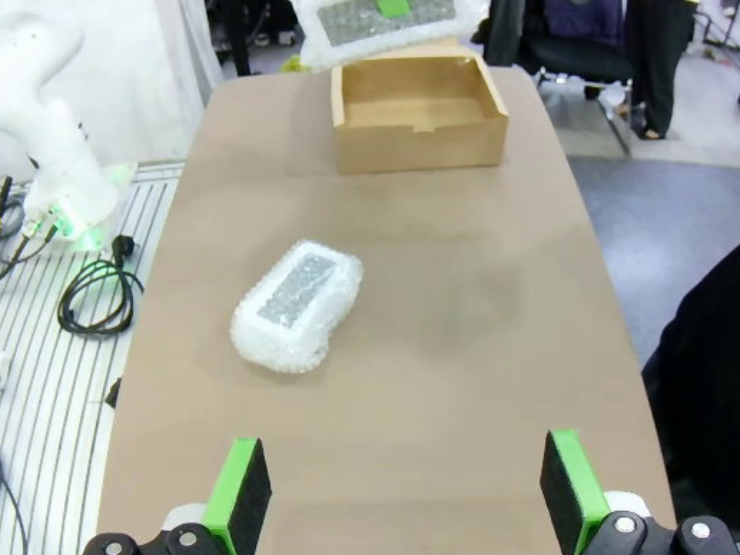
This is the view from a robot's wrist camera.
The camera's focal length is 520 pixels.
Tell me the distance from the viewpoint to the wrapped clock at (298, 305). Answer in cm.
Around 53.4 centimetres
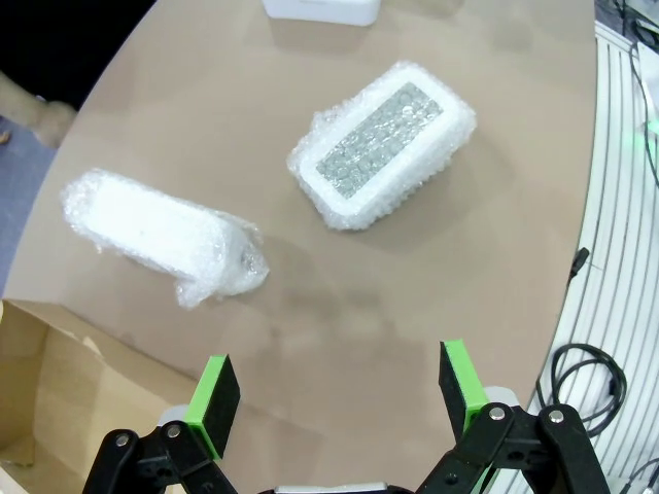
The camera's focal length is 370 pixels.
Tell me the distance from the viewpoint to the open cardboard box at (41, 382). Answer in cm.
Around 32.0 centimetres
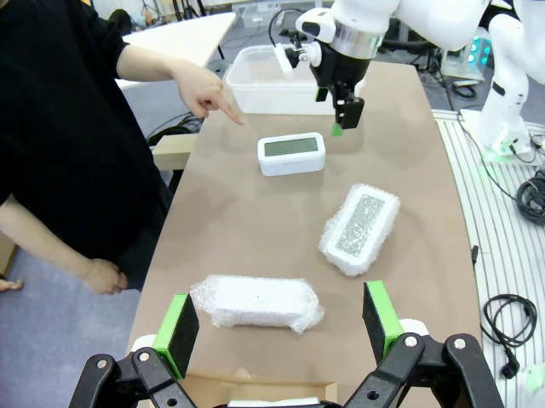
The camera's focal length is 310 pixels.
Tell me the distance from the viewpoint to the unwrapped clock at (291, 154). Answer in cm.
Around 60.9 centimetres
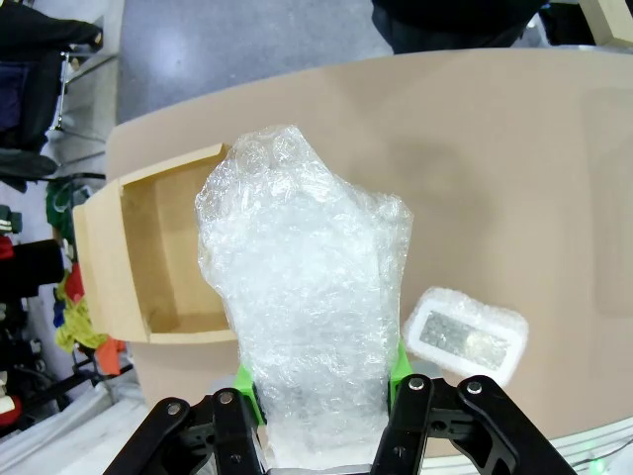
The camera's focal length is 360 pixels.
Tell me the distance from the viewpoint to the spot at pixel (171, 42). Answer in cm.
Around 150.1 centimetres
